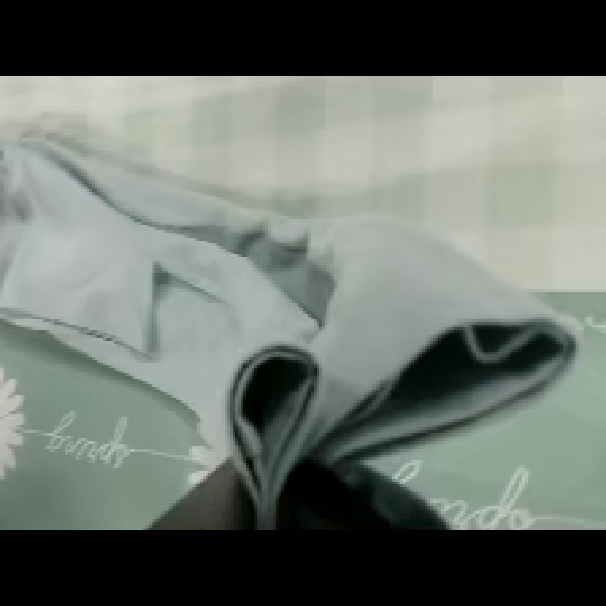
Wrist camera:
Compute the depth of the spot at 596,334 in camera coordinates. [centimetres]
35.0 cm
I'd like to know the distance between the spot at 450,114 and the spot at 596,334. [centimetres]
16.2 cm
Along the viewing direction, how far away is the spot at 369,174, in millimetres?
422 mm
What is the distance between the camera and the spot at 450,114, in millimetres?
394 mm
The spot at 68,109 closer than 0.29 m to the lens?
no
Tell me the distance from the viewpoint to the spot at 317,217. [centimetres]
44.1 cm
